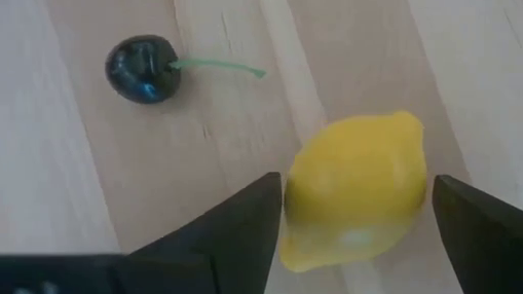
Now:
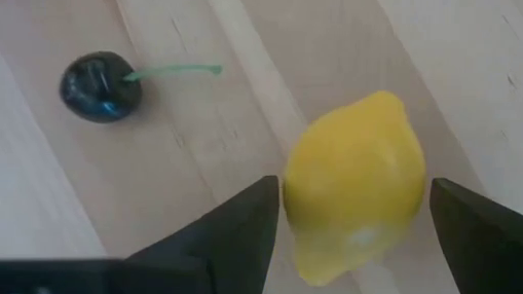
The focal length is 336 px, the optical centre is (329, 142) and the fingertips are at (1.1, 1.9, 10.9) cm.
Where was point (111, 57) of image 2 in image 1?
[161, 42]
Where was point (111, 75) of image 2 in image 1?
[158, 60]
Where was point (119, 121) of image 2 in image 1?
[154, 104]
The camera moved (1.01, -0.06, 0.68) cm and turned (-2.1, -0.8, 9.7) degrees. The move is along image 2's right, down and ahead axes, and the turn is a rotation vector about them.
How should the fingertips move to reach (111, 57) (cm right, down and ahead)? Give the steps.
Match in image 1: (161, 42)
Lens distortion: small
Corrected for the turn = (161, 42) rotated by (2.1, 0.8, -9.7) degrees = (150, 59)
Shift in x = 150 - 111 = 39 px
Pixels from centre = 150 - 329 = -179 px
Depth = (focal length · move right - pixels from centre · move ahead) / shift = (336 · 1.01 - (-179) · 0.68) / 39 = (339.36 - (-121.72)) / 39 = 461.08 / 39 = 11.8 cm
Right of the camera = (x - centre x) · depth / focal length = (111 - 329) · 11.8 / 336 = -7.7 cm
Down from the camera = (y - centre y) · depth / focal length = (57 - 142) · 11.8 / 336 = -3.0 cm
From the fingertips = (right, down, depth) - fingertips = (-7.7, -3.0, 11.8) - (1.1, 1.9, 10.9) = (-8.8, -4.9, 0.9) cm
Would closing now pinch that exact spot? no
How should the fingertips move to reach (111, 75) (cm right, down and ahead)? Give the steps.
Match in image 1: (158, 60)
Lens distortion: small
Corrected for the turn = (158, 60) rotated by (2.1, 0.8, -9.7) degrees = (150, 77)
Shift in x = 150 - 111 = 39 px
Pixels from centre = 150 - 329 = -179 px
Depth = (focal length · move right - pixels from centre · move ahead) / shift = (336 · 1.01 - (-179) · 0.68) / 39 = (339.36 - (-121.72)) / 39 = 461.08 / 39 = 11.8 cm
Right of the camera ≈ -7.8 cm
Down from the camera ≈ -2.4 cm
From the fingertips = (right, down, depth) - fingertips = (-7.8, -2.4, 11.8) - (1.1, 1.9, 10.9) = (-8.9, -4.3, 0.9) cm
Would closing now pinch that exact spot? no
